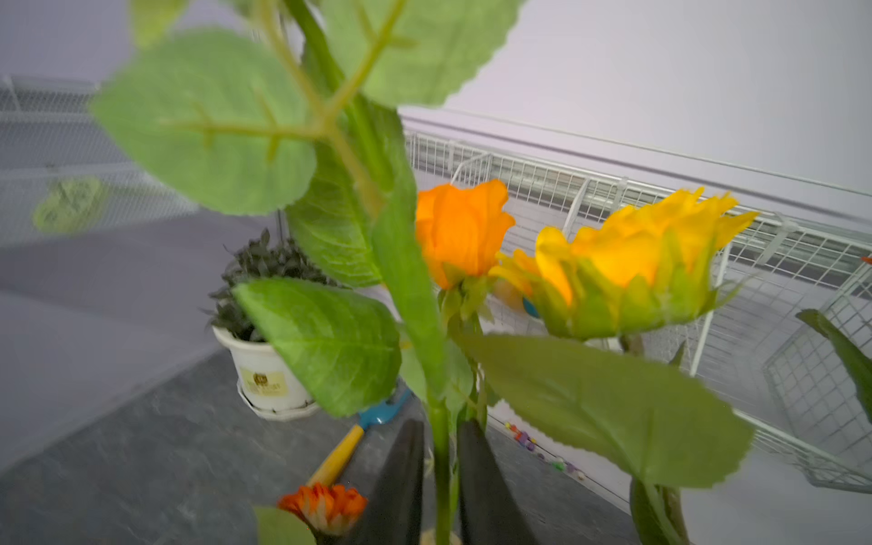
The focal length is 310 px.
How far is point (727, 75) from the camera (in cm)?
26.6
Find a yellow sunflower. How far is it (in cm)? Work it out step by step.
Pixel: (631, 254)
Edge pixels: (615, 212), (648, 330)
Apparent size = sqrt((648 - 615)**2 + (330 - 212)**2) = 123 px
Real size ~ 3.8 cm
Distance from the camera = focal length * real size / apparent size = 310 * 3.8 / 123 = 9.6 cm
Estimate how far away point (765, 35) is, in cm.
24.8
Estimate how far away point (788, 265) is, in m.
0.278
